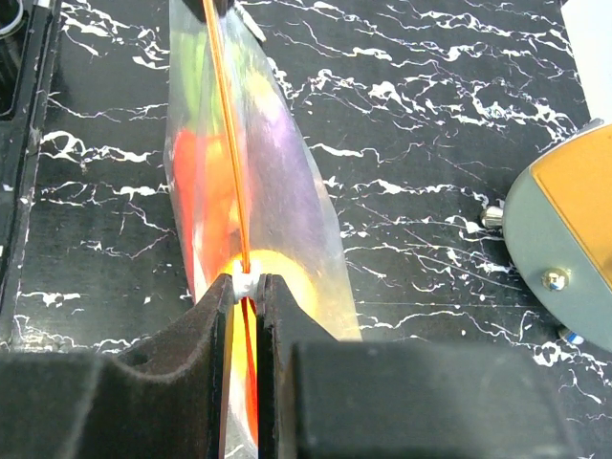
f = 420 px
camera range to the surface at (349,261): 413 mm
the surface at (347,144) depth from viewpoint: 455 mm
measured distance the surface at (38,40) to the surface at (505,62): 576 mm
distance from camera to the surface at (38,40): 360 mm
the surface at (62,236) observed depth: 321 mm
